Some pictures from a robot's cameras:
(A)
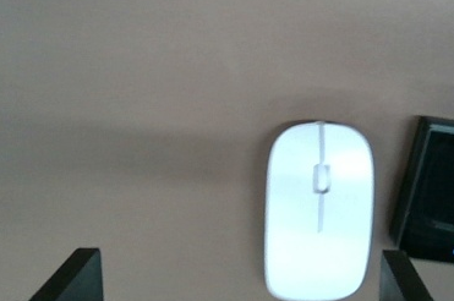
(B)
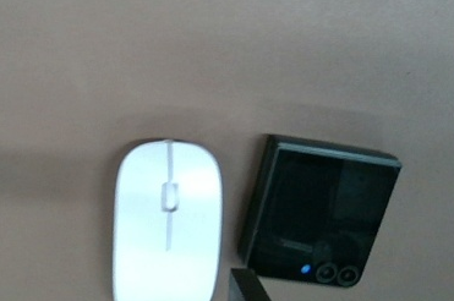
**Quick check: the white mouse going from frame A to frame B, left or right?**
left

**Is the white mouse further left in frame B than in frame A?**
yes

